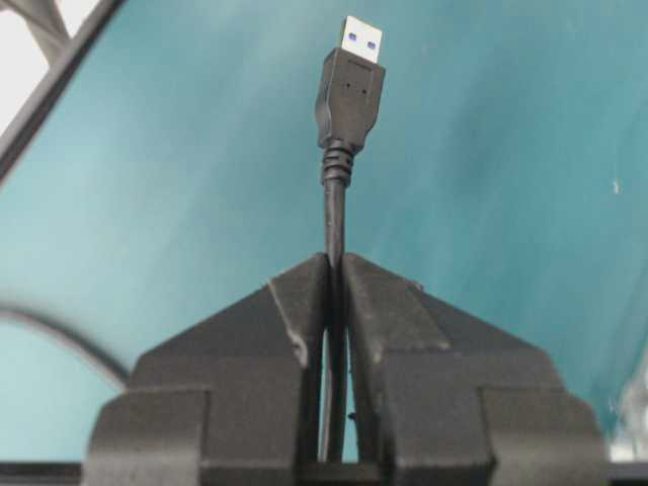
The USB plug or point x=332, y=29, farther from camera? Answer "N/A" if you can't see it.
Point x=332, y=29

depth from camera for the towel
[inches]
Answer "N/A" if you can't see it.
N/A

